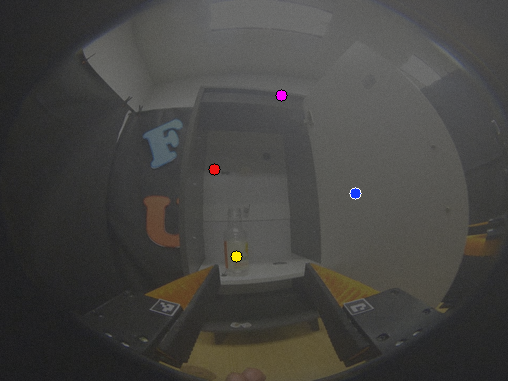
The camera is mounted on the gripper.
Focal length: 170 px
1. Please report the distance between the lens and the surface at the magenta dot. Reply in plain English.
Looks like 480 millimetres.
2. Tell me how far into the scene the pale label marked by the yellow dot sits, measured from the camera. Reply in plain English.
The camera is 373 millimetres from the pale label marked by the yellow dot.
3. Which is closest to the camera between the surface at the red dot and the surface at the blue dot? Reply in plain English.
The surface at the blue dot.
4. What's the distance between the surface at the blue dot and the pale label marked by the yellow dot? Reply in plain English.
Around 308 millimetres, point to point.
